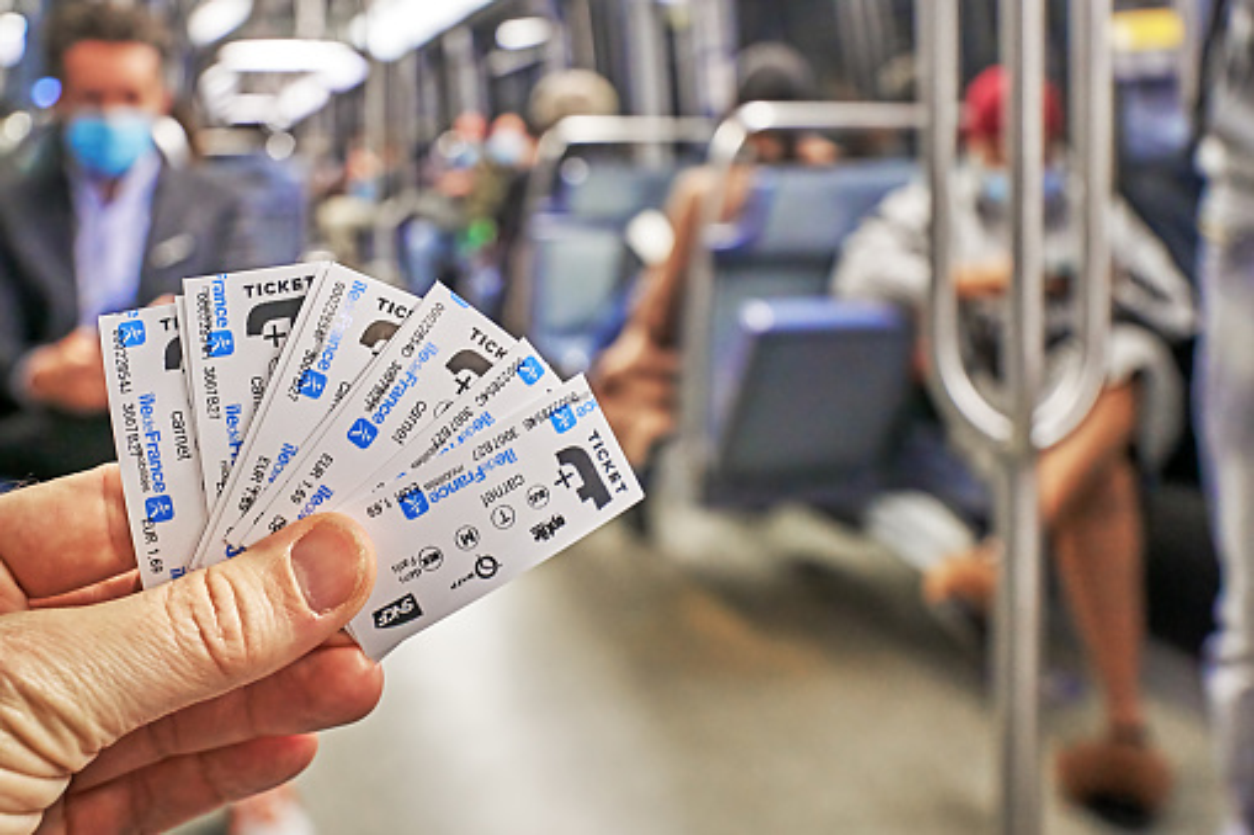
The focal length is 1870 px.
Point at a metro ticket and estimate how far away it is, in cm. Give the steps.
Location: (153, 439)
Opposite edges: (139, 311), (171, 577)
Size in pixels = sqrt((171 - 139)**2 + (577 - 311)**2) = 268 px
Actual size ~ 5.6 cm
Distance from the camera = focal length * actual size / size in pixels = 1870 * 5.6 / 268 = 39.1 cm
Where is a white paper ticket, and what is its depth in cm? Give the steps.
Location: (489, 513)
Opposite edges: (351, 626), (607, 427)
Size in pixels = sqrt((607 - 351)**2 + (626 - 427)**2) = 324 px
Actual size ~ 6.9 cm
Distance from the camera = focal length * actual size / size in pixels = 1870 * 6.9 / 324 = 39.8 cm
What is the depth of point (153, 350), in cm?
39.2
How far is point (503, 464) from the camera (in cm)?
39.6
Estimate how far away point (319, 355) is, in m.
0.392
